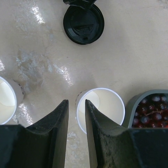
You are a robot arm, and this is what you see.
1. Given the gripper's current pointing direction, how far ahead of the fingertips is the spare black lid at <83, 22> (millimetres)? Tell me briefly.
238 millimetres in the pointing direction.
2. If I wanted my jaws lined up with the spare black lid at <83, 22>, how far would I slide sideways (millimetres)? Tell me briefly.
Best guess: 14 millimetres right.
